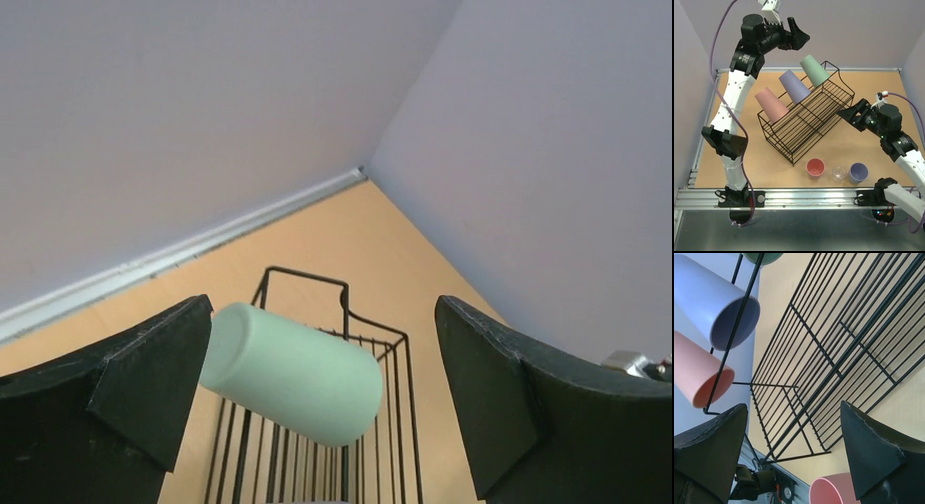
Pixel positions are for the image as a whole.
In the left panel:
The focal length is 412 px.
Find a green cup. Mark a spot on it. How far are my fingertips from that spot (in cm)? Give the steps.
Where the fingertips would meet: pixel (322, 302), depth ≈ 14.9 cm
Green cup: pixel (292, 373), depth ≈ 28.4 cm
Ahead = object depth - fingertip depth = 28.4 - 14.9 = 13.5 cm
Right of the fingertips ≈ -2.6 cm
Down from the fingertips ≈ 6.4 cm
Straight-line distance = √(ahead² + right² + down²) = √(13.5² + (-2.6)² + 6.4²) = 15.2 cm
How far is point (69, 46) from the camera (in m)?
0.32
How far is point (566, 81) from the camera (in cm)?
61.6
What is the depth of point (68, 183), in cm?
42.6
